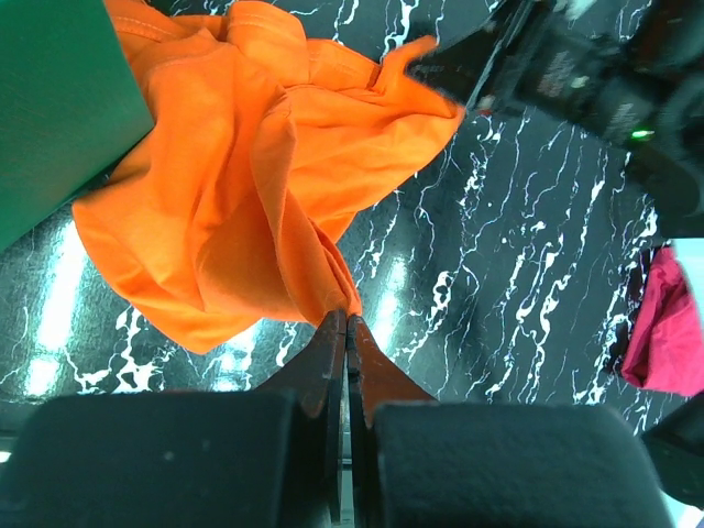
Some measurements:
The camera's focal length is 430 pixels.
> How far away from the viewer does pixel (343, 139) sit? Use inches. No need to be exact. Reply in plain English.
Somewhere near 15 inches.
> Find the distance between pixel (587, 286) and the camera. Use inches. No need to be exact. Reply in plain English.
Around 22 inches.
> Which is closer to the camera if you compare pixel (631, 475) and pixel (363, 157)? Reply in plain English.
That would be pixel (631, 475).
> For pixel (630, 404) and pixel (451, 53), whose distance to the camera is larger? Reply in plain English.
Farther: pixel (630, 404)
> Distance of pixel (315, 295) from the lens? Use inches. No need to be exact. Reply in plain English.
Maybe 7 inches.
